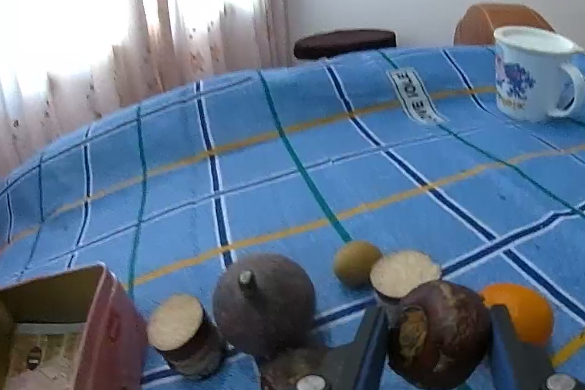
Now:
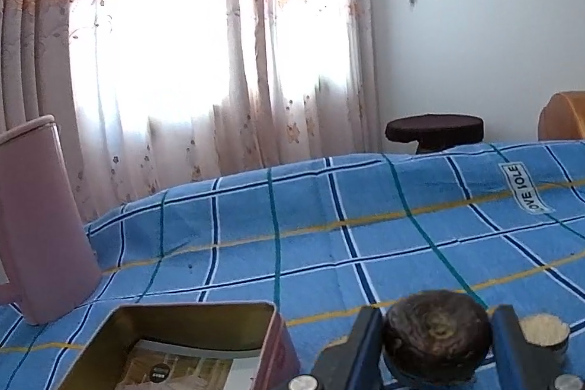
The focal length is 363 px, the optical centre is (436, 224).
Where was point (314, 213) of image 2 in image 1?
[181, 146]
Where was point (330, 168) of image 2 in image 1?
[199, 93]
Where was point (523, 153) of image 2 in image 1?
[416, 60]
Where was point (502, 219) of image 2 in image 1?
[386, 132]
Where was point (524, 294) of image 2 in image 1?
[397, 222]
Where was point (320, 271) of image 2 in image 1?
[180, 212]
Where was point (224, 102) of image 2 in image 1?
[124, 40]
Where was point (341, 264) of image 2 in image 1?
[202, 200]
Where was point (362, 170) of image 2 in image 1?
[232, 91]
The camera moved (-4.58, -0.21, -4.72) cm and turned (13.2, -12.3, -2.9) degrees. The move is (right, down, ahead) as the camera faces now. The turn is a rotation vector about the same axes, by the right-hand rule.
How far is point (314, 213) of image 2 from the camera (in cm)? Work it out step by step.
Match in image 1: (181, 146)
Lens distortion: too large to triangulate
Depth: about 40.5 cm
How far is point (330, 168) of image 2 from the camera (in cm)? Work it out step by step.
Match in image 1: (199, 93)
Lens distortion: too large to triangulate
Depth: about 43.8 cm
